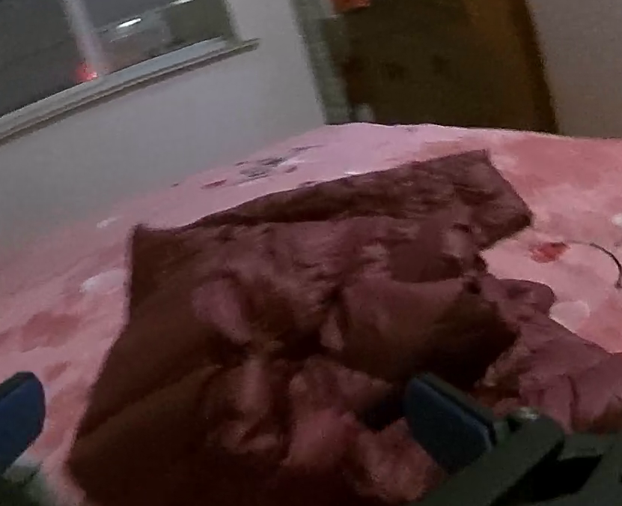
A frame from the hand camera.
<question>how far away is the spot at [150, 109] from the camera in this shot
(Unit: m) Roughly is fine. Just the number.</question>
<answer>2.46</answer>
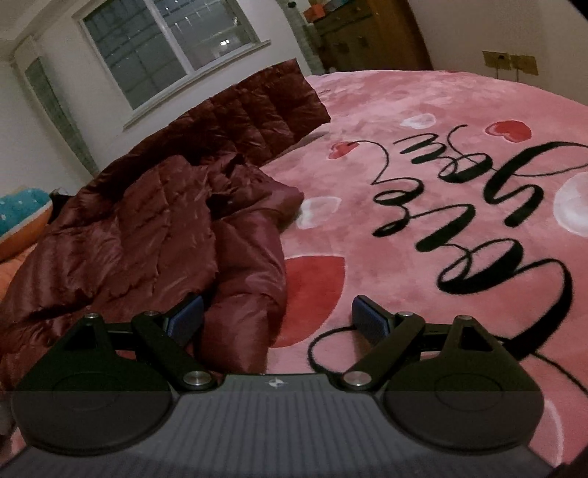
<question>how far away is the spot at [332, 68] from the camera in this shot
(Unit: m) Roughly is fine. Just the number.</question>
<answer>2.02</answer>
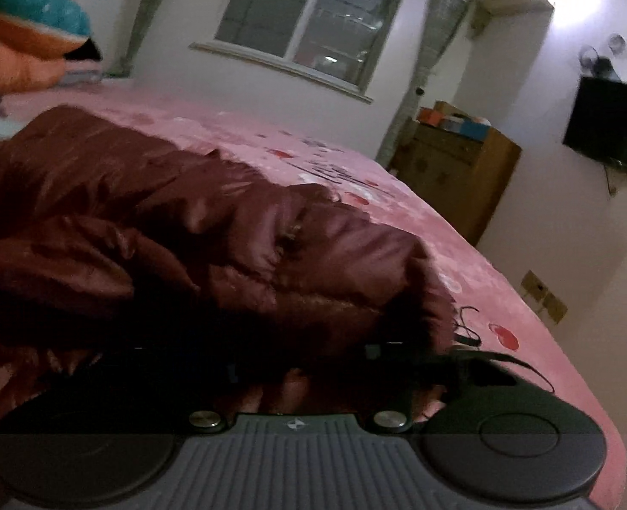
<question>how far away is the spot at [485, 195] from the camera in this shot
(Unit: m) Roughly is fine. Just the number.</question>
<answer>1.65</answer>
